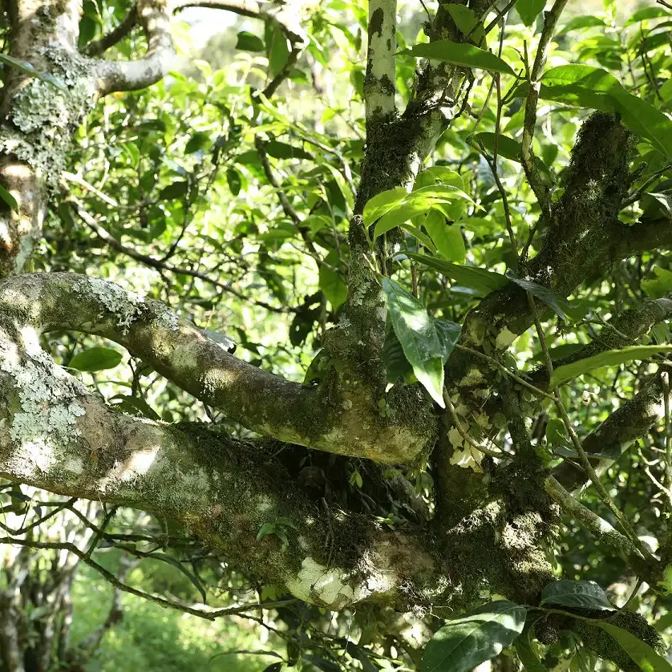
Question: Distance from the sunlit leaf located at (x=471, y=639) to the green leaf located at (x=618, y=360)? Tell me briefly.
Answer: Estimated: 0.258 m.

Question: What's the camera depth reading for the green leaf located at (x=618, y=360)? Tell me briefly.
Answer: Approximately 0.687 m.

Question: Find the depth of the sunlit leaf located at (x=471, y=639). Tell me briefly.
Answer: Roughly 0.801 m from the viewpoint.

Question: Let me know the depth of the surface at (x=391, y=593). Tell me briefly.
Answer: Roughly 0.953 m.

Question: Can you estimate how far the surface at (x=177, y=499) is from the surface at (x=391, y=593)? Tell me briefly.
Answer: Roughly 0.226 m.

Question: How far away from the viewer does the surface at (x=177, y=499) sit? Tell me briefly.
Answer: Maybe 0.919 m.

